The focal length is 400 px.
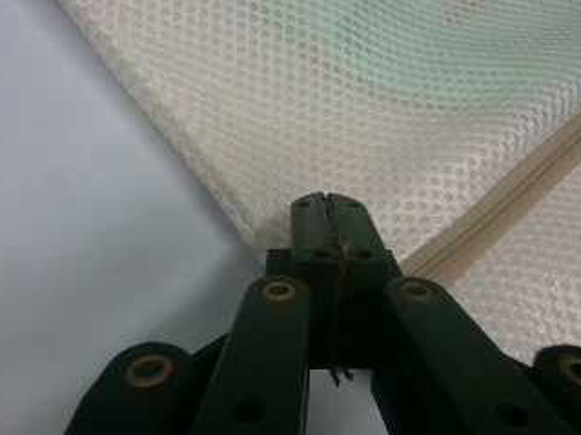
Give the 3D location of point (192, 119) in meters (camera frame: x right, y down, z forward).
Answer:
(-0.030, -0.030, 0.120)

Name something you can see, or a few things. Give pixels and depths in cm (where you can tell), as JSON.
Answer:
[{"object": "zipper", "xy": [540, 170], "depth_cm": 12.6}, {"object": "mesh", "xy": [357, 88]}]

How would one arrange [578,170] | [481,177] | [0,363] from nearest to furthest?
[0,363], [481,177], [578,170]

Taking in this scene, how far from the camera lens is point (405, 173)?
11.3 centimetres

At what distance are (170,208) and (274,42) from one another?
70mm

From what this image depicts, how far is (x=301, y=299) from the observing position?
2.61 inches

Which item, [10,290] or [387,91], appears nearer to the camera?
[10,290]

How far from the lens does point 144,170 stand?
11.6 centimetres

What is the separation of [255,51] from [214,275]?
7.8cm

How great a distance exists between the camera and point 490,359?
0.054 meters

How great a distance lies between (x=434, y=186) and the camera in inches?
4.18

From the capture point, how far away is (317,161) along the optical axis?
11.2 centimetres

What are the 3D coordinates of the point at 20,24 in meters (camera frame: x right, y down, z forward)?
(-0.090, -0.065, 0.131)

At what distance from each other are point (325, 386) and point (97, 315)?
0.059 metres

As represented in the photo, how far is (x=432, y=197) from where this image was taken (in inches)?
4.16

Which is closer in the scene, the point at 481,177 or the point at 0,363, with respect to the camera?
the point at 0,363

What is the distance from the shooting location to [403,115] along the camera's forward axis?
13.3 centimetres

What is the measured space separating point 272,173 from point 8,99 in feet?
0.280
